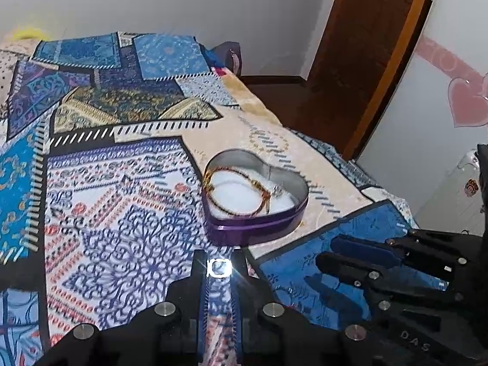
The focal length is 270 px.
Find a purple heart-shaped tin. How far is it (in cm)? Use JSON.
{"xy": [255, 222], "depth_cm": 21.1}
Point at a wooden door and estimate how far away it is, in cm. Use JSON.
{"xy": [372, 21], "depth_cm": 136.3}
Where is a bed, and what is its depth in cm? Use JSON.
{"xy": [4, 216], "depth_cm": 19.3}
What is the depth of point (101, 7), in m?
1.019
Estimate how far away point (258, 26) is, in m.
1.573
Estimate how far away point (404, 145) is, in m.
0.995
